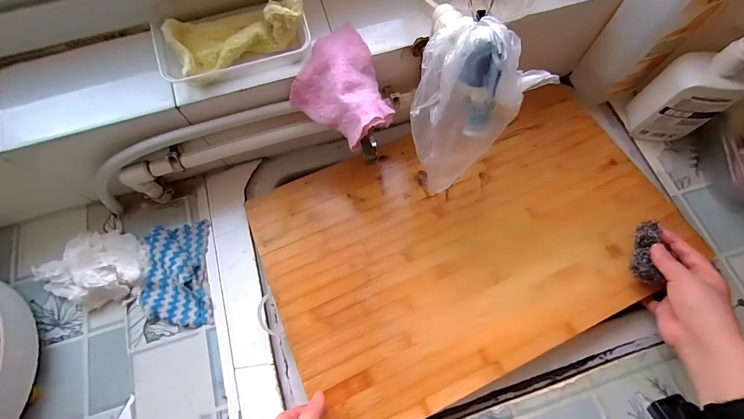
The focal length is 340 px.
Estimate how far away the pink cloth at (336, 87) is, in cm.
40.8
